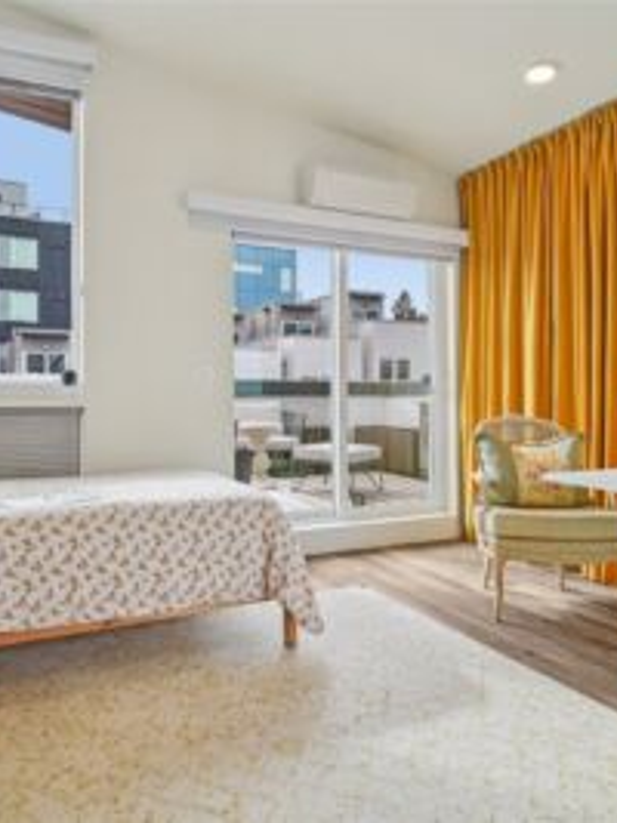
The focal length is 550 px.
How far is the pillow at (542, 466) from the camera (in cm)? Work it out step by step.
Opposite edges: (516, 491), (586, 491)
Physical size ~ 35.8 cm
Apparent size = 586 - 516 = 70 px
Depth = focal length * physical size / apparent size = 550 * 35.8 / 70 = 281.3 cm
